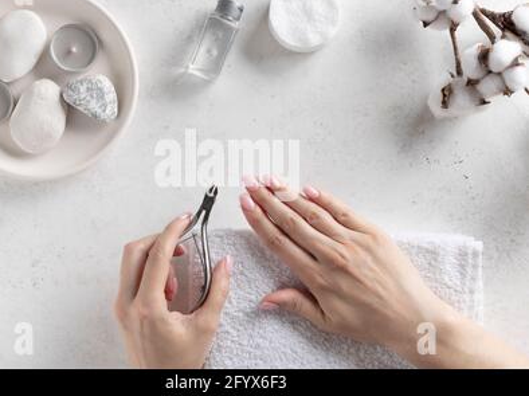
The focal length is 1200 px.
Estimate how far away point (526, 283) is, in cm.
98.9
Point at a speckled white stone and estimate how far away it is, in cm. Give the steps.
Location: (93, 97)
Edge pixels: (66, 85), (117, 109)
Apparent size = √((117 − 66)² + (109 − 85)²) = 56 px
Real size ≈ 4.5 cm
Depth = focal length × real size ÷ apparent size = 1200 × 4.5 ÷ 56 = 96.4 cm
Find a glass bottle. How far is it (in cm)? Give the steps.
Location: (216, 39)
Edge pixels: (200, 75), (232, 0)
Apparent size = √((232 − 200)² + (75 − 0)²) = 82 px
Real size ≈ 6.7 cm
Depth = focal length × real size ÷ apparent size = 1200 × 6.7 ÷ 82 = 98.0 cm
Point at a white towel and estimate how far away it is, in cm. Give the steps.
Location: (305, 340)
Edge pixels: (222, 324), (479, 275)
Apparent size = √((479 − 222)² + (324 − 275)²) = 262 px
Real size ≈ 20.3 cm
Depth = focal length × real size ÷ apparent size = 1200 × 20.3 ÷ 262 = 93.0 cm
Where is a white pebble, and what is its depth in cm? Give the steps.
Location: (39, 117)
Edge pixels: (31, 152), (47, 79)
Apparent size = √((47 − 31)² + (152 − 79)²) = 75 px
Real size ≈ 5.9 cm
Depth = focal length × real size ÷ apparent size = 1200 × 5.9 ÷ 75 = 94.4 cm
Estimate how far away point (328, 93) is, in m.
0.995
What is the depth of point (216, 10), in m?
0.975
